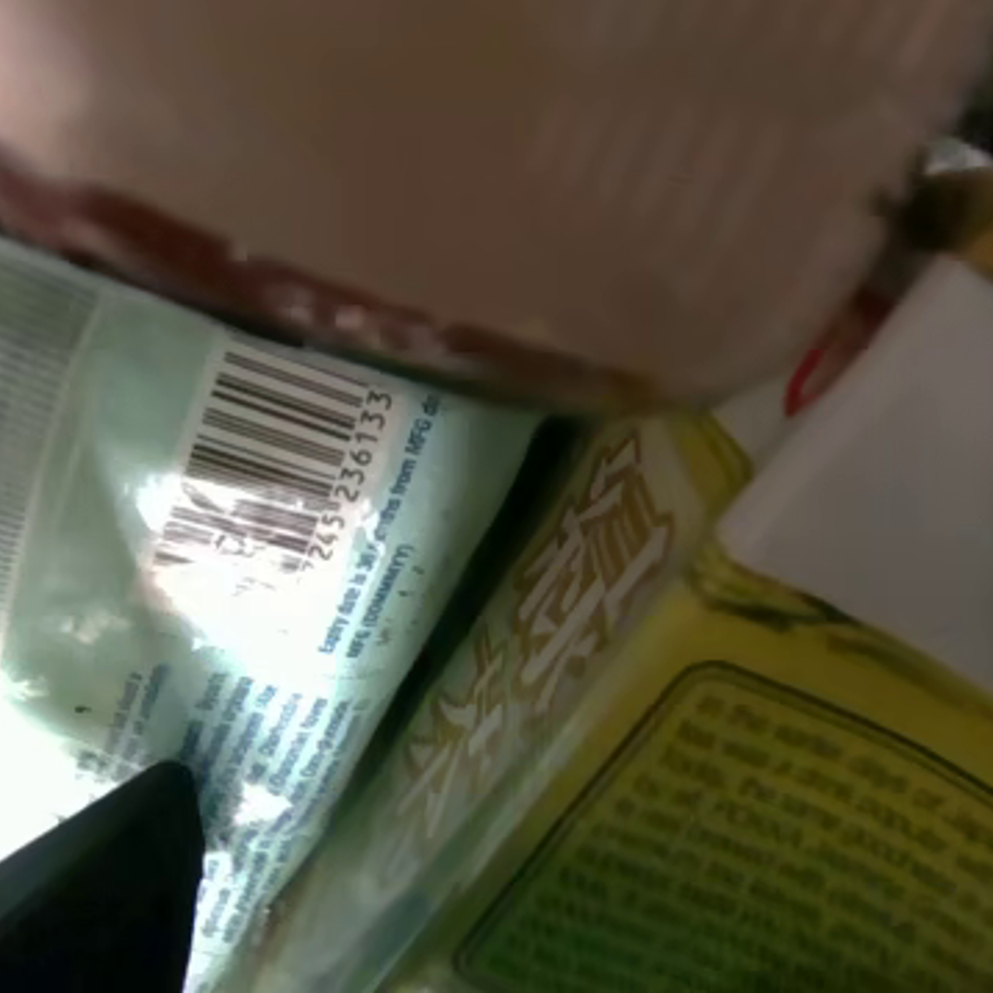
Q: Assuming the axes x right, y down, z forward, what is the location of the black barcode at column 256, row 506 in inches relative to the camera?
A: [-0.8, 0.0, 2.9]
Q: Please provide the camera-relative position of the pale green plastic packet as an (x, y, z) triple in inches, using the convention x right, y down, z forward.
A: [-1.5, 0.1, 2.9]
